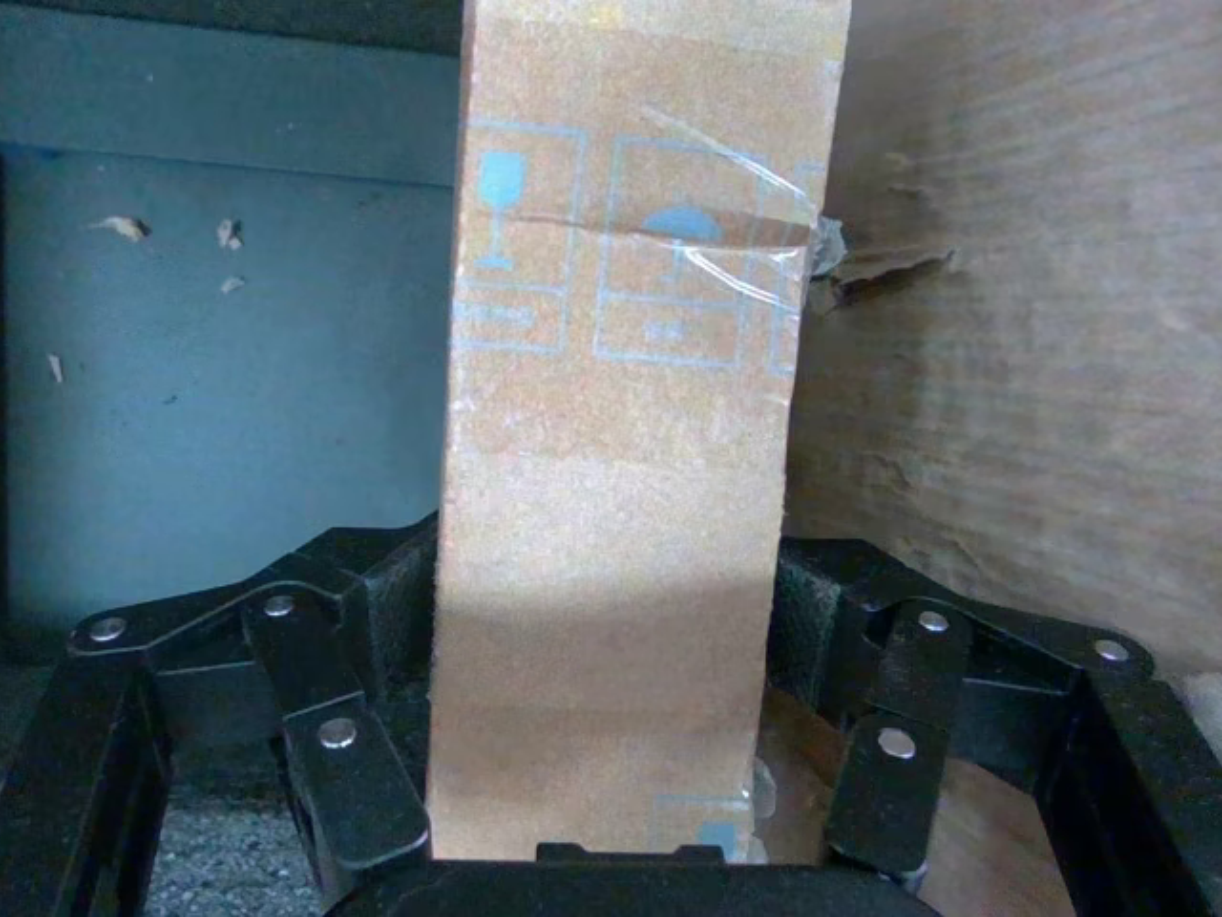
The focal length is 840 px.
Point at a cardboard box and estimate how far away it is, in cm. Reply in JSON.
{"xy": [650, 104], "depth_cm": 11.7}
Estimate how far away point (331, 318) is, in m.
0.28
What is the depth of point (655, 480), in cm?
12.5
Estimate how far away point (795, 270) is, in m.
0.12
